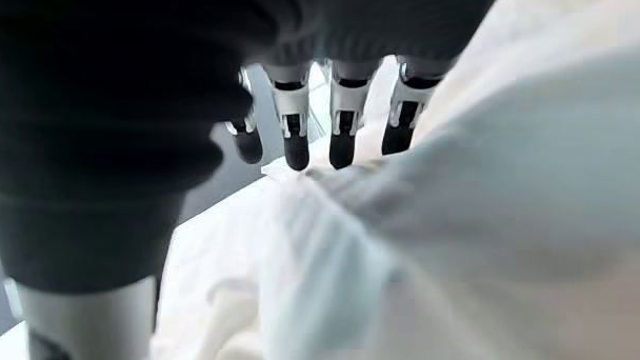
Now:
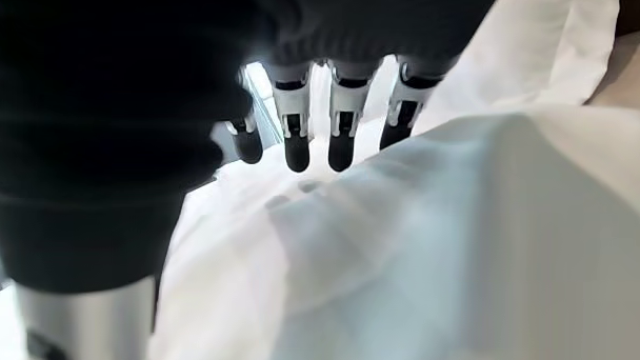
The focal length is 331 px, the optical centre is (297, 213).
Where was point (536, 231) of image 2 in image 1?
out of view
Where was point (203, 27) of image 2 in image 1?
on the gripper
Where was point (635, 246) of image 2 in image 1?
out of view
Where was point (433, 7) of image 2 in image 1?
on the gripper
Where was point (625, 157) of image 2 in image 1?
out of view
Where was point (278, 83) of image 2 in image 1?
on the gripper
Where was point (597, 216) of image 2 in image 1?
out of view
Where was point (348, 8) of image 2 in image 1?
on the gripper
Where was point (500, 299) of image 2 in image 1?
out of view
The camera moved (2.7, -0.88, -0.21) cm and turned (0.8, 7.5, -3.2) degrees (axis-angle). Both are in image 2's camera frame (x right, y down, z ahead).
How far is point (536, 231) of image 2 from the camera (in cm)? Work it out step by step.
In image 1: out of view, so can't triangulate
Estimated depth ≈ 11.9 cm
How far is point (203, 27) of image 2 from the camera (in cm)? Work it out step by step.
In image 1: it moves with the camera, so can't triangulate
Estimated depth ≈ 5.2 cm
